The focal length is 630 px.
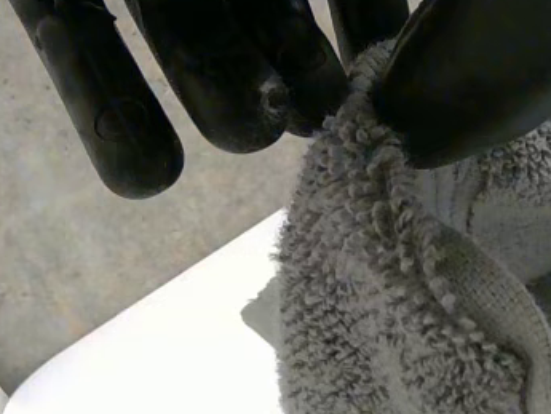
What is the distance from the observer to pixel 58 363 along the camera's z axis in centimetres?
61.1

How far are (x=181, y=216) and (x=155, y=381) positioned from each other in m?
0.22

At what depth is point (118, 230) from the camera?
0.63 m

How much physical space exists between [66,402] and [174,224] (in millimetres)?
196

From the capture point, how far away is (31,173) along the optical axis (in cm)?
60.3

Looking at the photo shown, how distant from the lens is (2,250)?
611 mm

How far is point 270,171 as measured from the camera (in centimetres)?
64.7

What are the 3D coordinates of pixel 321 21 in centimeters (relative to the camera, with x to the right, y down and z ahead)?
(4.8, -18.9, 63.3)

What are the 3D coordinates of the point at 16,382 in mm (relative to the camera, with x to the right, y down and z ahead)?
(-250, 170, 633)

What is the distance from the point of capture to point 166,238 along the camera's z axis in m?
0.64

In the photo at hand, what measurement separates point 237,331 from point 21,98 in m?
0.31

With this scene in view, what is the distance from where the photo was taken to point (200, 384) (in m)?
0.41

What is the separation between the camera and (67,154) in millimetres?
605

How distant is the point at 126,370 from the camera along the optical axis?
0.50 meters

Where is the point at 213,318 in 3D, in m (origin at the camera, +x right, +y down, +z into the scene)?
(-0.048, 0.087, 0.496)

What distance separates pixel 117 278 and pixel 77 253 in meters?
0.05
